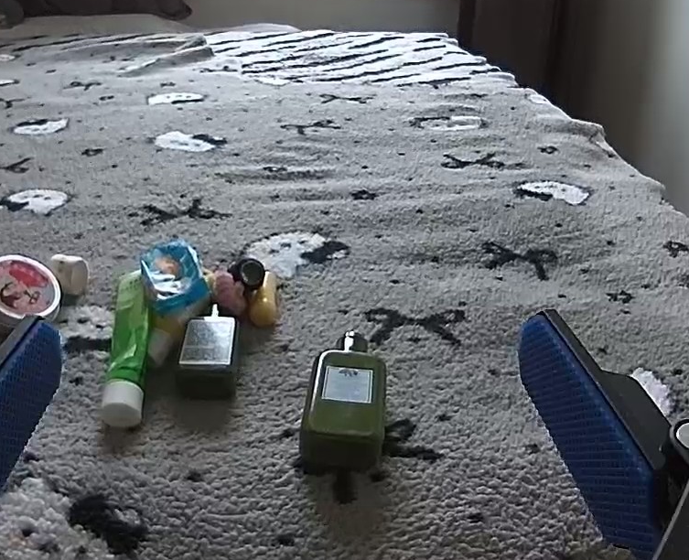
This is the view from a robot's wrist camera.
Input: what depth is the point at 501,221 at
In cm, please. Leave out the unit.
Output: 60
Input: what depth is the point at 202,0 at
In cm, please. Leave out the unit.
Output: 164
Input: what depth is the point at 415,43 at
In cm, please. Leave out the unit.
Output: 132
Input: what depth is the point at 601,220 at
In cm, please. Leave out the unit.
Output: 60
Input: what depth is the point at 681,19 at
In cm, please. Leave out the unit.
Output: 129
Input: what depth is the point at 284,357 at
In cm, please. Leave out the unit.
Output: 42
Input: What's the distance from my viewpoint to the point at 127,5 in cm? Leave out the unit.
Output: 153
